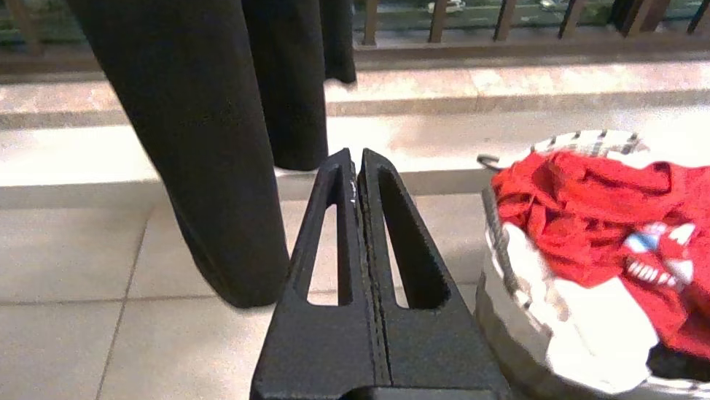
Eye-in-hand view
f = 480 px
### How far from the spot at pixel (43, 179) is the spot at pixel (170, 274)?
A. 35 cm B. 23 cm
A. 35 cm

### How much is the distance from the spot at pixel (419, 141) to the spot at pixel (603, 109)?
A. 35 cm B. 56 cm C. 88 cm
A. 35 cm

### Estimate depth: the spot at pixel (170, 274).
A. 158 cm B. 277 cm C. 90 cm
C. 90 cm

